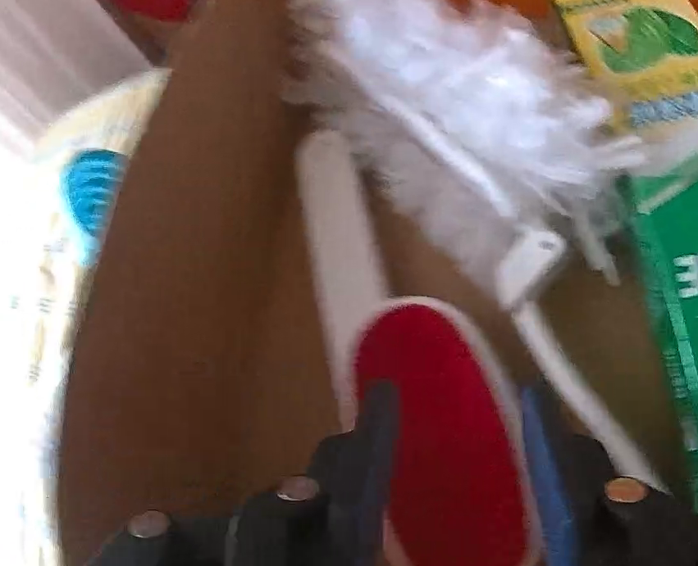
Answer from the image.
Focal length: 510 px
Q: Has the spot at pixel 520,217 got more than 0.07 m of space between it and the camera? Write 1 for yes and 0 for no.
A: 1
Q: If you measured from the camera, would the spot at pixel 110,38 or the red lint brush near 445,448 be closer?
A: red lint brush near 445,448
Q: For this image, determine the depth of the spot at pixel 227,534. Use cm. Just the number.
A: 7.3
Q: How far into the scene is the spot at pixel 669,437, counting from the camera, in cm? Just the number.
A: 14.0
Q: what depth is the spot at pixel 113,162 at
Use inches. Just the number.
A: 10.4
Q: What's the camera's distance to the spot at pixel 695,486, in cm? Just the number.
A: 11.3
